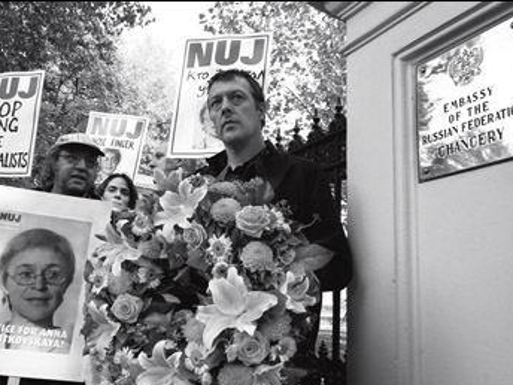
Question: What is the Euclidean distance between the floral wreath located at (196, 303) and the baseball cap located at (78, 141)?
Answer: About 116 centimetres

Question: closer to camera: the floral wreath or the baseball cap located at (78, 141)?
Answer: The floral wreath

